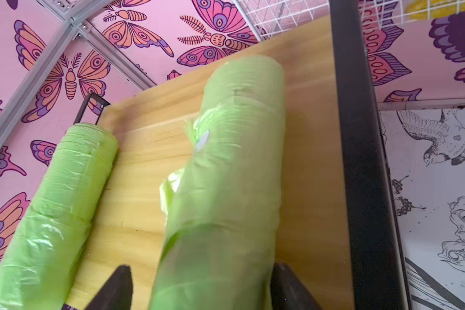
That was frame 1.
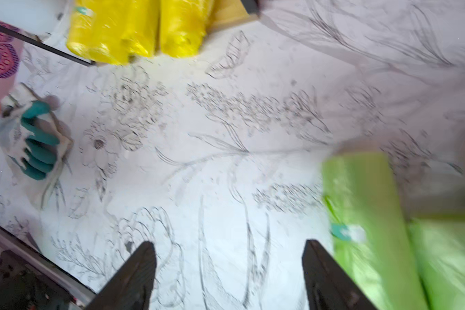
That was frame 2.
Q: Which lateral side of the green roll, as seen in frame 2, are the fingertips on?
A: left
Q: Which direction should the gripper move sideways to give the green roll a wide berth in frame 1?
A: right
